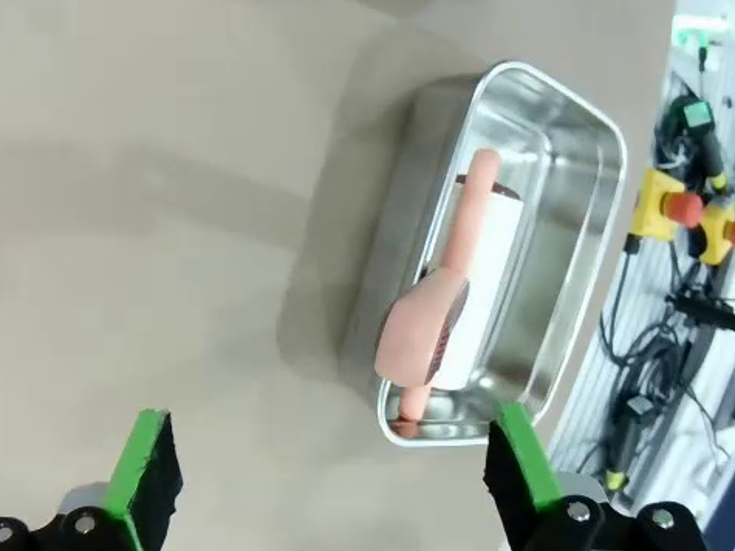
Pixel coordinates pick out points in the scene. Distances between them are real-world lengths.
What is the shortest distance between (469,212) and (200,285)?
0.401 feet

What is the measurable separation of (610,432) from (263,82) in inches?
30.19

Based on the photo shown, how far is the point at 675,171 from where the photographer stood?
67.6 centimetres

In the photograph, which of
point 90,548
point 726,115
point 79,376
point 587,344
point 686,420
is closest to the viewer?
point 90,548

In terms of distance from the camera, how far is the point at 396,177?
0.870ft

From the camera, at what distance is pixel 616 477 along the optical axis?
0.77 m

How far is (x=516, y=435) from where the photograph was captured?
0.12 metres

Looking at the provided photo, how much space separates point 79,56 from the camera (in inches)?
7.25

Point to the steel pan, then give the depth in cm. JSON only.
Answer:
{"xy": [390, 259], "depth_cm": 25.5}

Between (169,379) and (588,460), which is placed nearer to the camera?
(169,379)

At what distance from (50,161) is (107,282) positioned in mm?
56

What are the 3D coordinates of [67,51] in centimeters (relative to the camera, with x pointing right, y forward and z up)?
(-11.4, 18.1, 8.6)

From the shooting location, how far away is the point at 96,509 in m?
0.09

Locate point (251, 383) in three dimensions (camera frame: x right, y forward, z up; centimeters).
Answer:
(-5.6, 26.6, -5.3)

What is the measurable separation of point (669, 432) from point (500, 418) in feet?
2.83

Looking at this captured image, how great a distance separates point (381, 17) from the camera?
0.812ft

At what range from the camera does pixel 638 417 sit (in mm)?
726

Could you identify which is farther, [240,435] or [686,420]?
[686,420]
